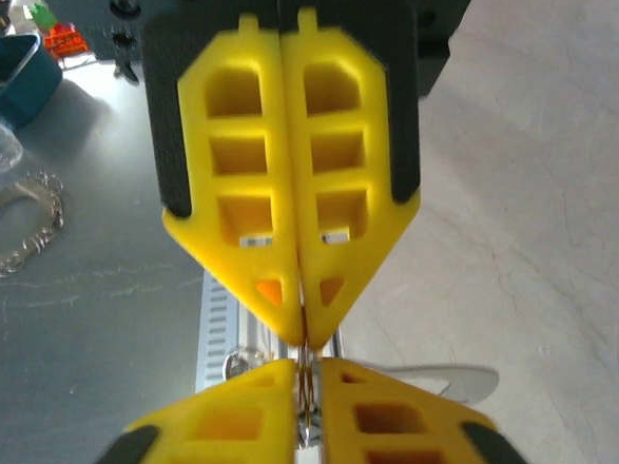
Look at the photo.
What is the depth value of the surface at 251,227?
About 3.5 inches
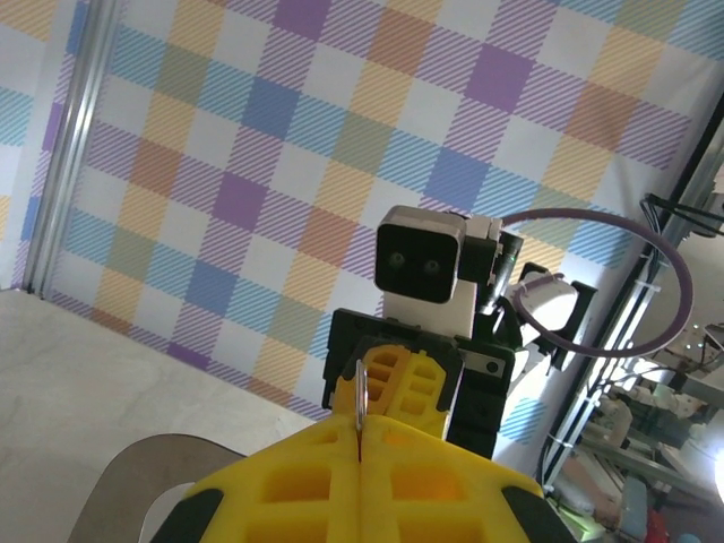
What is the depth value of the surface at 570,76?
About 28.0 inches
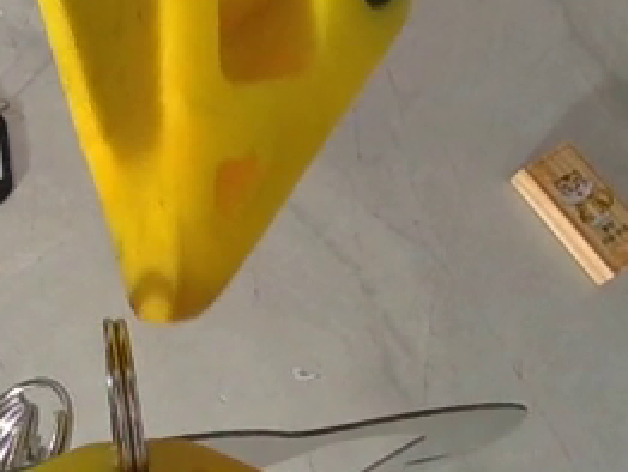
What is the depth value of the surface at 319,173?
About 17.2 inches
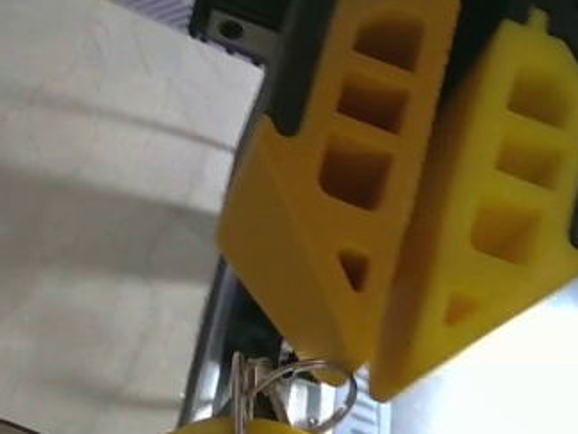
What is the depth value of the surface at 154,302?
About 17.7 inches
